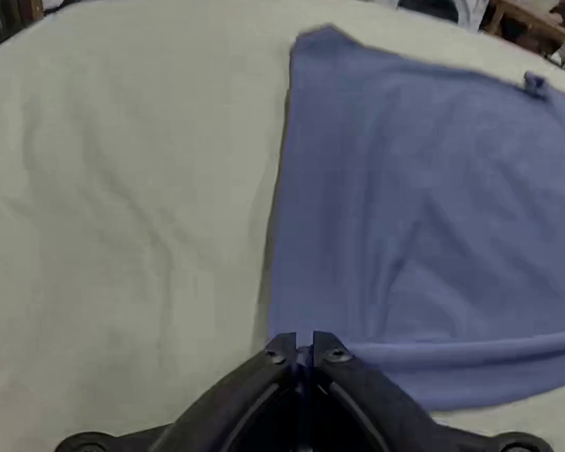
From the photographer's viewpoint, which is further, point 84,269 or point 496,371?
point 84,269

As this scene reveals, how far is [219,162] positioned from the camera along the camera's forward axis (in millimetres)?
209

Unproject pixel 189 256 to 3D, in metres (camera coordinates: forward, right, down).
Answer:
(0.165, -0.053, 0.018)

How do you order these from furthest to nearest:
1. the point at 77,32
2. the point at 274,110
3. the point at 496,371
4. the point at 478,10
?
the point at 478,10 → the point at 77,32 → the point at 274,110 → the point at 496,371

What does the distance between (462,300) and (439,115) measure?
214 mm

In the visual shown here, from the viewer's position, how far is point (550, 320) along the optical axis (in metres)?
0.140

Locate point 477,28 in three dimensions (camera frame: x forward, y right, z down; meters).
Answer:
(1.083, 0.999, -1.006)

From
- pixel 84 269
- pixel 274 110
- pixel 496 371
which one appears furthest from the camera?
pixel 274 110

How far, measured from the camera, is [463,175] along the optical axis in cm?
22.6

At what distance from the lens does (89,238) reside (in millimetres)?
161

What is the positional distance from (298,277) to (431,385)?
0.302ft

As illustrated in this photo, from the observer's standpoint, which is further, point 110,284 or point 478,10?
point 478,10

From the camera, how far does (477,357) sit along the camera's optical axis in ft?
0.414

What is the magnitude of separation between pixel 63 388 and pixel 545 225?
1.218ft

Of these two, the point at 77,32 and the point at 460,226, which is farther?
the point at 77,32

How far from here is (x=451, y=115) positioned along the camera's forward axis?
0.911ft

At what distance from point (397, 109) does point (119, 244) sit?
10.81 inches

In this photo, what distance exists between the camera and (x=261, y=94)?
269mm

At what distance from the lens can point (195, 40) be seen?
35.4 centimetres

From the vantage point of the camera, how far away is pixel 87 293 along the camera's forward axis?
0.143m

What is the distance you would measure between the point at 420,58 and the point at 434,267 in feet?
1.311

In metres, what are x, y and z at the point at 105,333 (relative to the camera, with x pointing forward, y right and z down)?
(0.135, -0.094, 0.058)

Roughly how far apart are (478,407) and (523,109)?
1.400 ft
